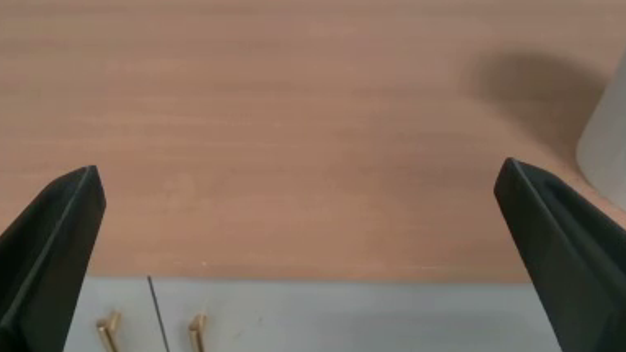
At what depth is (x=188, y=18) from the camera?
678 millimetres

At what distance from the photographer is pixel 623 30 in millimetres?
706

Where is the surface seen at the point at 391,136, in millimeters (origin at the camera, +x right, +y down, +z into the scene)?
(70, -36, 501)

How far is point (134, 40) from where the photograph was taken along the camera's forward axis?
62.9 cm

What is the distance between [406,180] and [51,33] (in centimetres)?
47.4

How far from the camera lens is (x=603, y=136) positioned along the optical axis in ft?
1.461

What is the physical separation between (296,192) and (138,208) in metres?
0.128

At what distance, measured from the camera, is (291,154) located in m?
0.474

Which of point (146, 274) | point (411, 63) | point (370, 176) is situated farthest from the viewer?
point (411, 63)

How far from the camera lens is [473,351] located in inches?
19.29

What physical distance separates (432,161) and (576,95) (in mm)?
204

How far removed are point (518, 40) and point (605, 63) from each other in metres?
0.097

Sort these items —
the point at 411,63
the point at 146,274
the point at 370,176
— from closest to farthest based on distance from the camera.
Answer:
the point at 146,274
the point at 370,176
the point at 411,63

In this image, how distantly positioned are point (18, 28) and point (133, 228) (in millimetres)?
409

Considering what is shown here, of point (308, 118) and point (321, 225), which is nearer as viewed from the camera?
point (321, 225)

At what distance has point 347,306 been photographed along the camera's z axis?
1.366 ft

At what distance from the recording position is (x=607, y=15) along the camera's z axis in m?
0.741

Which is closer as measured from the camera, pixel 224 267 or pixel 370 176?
pixel 224 267

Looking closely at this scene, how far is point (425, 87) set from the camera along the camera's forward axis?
1.881 feet

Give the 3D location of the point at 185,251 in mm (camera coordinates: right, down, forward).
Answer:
(-94, 55, 380)

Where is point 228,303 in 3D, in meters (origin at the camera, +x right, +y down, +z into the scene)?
(-0.068, 0.100, 0.409)

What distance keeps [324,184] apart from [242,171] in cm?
7.1

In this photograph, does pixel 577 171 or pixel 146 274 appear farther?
pixel 577 171
